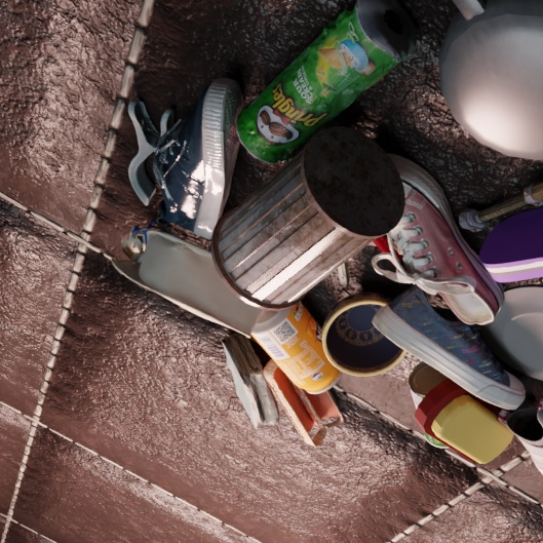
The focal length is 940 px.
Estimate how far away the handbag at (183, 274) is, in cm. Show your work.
Opposite edges: (123, 241), (270, 316)
Physical span parallel to the image plane ≈ 21.4 cm
Apparent span = √((270 − 123)² + (316 − 241)²) = 165 px
Distance = focal length × physical span ÷ apparent span = 940 × 21.4 ÷ 165 = 121.9 cm
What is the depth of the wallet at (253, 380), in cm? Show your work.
Opposite edges: (233, 333), (268, 425)
Physical span parallel to the image plane ≈ 14.9 cm
Apparent span = √((268 − 233)² + (425 − 333)²) = 98 px
Distance = focal length × physical span ÷ apparent span = 940 × 14.9 ÷ 98 = 142.9 cm
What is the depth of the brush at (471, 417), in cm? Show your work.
Opposite edges: (423, 396), (503, 452)
Physical span parallel to the image plane ≈ 13.0 cm
Apparent span = √((503 − 423)² + (452 − 396)²) = 98 px
Distance = focal length × physical span ÷ apparent span = 940 × 13.0 ÷ 98 = 124.7 cm
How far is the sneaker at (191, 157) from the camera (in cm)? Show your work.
Opposite edges: (224, 77), (191, 232)
Physical span parallel to the image plane ≈ 17.8 cm
Apparent span = √((224 − 191)² + (232 − 77)²) = 158 px
Distance = focal length × physical span ÷ apparent span = 940 × 17.8 ÷ 158 = 105.9 cm
